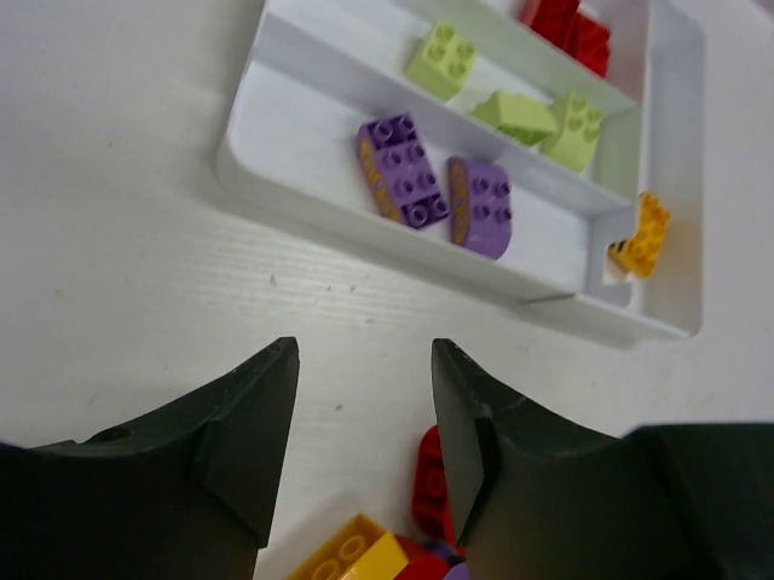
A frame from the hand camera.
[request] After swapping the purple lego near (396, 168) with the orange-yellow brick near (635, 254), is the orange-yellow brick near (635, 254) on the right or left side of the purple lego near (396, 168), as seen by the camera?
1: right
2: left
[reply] 2
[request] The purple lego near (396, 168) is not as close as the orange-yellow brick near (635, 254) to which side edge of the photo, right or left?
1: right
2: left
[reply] 1
